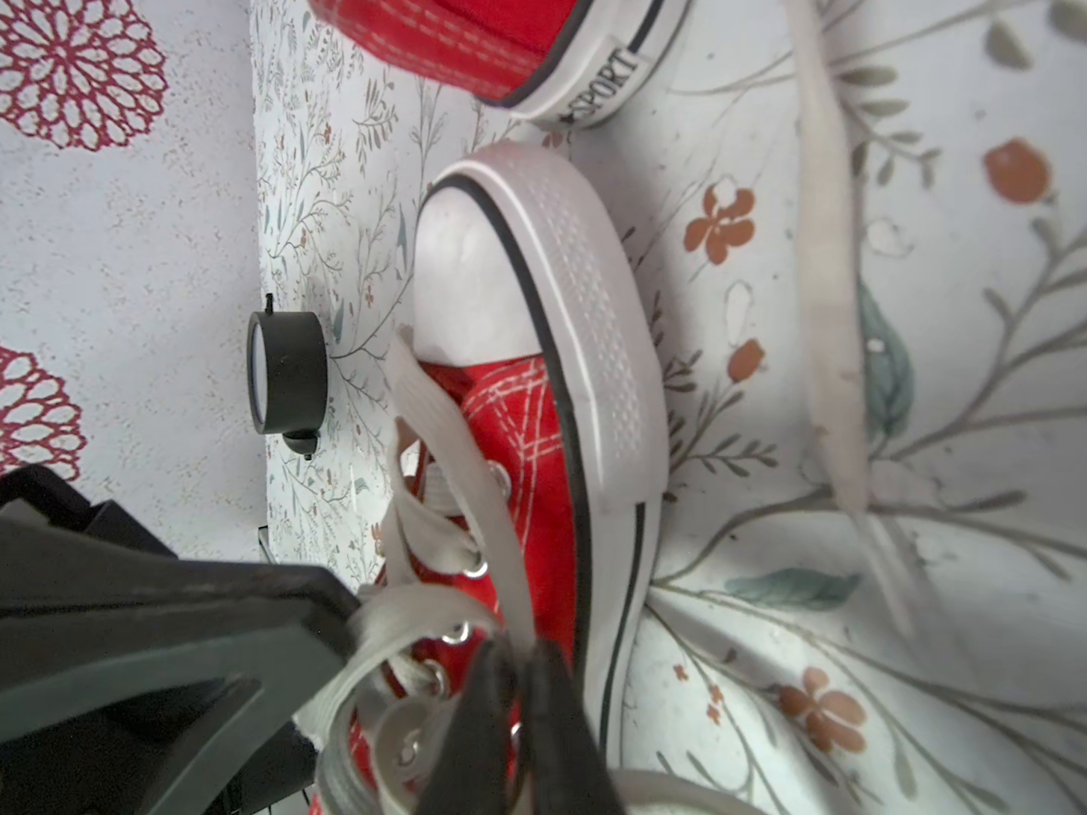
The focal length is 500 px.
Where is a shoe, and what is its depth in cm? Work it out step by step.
Position in the image: (547, 30)
Endpoints: (349, 37), (671, 37)
Size in pixels = 671 - 349 = 322 px
Physical size ≈ 7.1 cm
Distance = focal length · physical size / size in pixels = 500 · 7.1 / 322 = 11.0 cm
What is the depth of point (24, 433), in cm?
51.2
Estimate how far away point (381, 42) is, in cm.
10.4
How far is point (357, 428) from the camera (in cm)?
32.0
